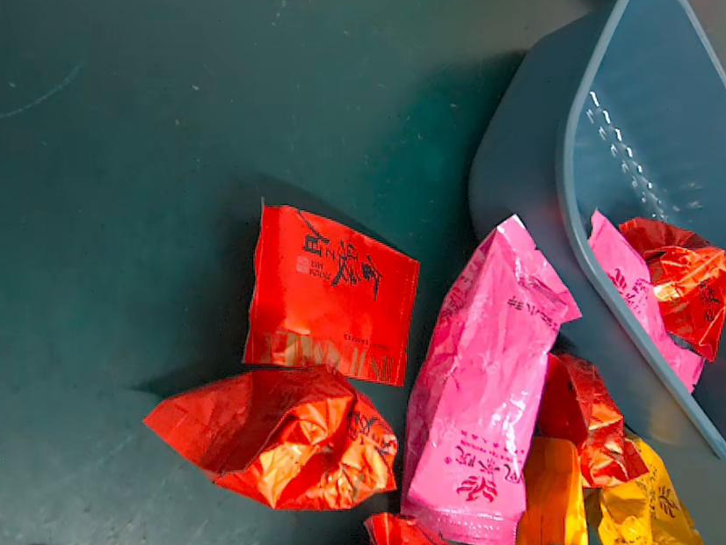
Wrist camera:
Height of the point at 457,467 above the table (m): 0.042
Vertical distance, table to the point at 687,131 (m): 0.044
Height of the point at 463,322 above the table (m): 0.039
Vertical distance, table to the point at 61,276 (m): 0.000
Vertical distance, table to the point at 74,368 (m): 0.000
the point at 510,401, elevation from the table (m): 0.051
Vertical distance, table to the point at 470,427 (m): 0.044
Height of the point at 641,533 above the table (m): 0.046
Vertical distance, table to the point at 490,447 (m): 0.048
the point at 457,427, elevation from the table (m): 0.042
